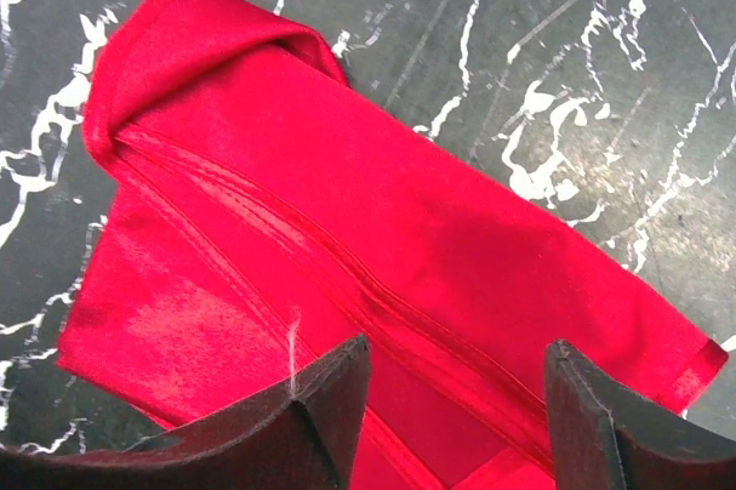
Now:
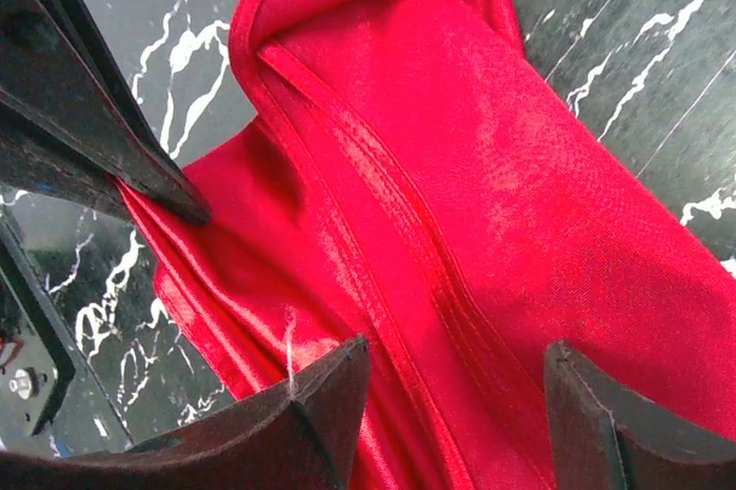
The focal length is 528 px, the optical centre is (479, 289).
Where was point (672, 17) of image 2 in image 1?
[427, 127]
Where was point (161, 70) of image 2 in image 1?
out of view
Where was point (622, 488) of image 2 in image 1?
on the gripper
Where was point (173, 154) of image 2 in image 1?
out of view
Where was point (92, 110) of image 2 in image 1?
out of view
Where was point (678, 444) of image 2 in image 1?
on the gripper
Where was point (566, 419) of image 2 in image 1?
on the gripper
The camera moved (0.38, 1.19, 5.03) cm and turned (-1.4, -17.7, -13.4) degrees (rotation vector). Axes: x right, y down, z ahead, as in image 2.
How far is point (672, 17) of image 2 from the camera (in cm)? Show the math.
Same point in image 1: (427, 127)
Lens distortion: small
Without the rotation = (427, 127) rotated by (1.4, 17.7, 13.4) degrees = (633, 119)
Disparity in y = 119 - 17 = 102 px
Pixels from centre = 119 - 289 = -170 px
Depth = (focal length * move down - pixels from centre * move ahead) / disparity = (528 * 1.19 - (-170) * 5.03) / 102 = (628.32 - (-855.1)) / 102 = 1483.42 / 102 = 14.5 cm
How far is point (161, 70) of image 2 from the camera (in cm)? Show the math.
Same point in image 1: out of view, so can't triangulate
Depth by eye: about 24.9 cm
